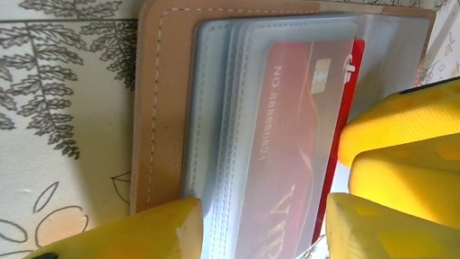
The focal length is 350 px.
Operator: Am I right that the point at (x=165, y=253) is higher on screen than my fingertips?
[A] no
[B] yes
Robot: [A]
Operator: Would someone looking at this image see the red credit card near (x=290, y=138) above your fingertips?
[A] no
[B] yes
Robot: [B]
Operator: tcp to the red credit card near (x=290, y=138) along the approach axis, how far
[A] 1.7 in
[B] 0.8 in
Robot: [B]
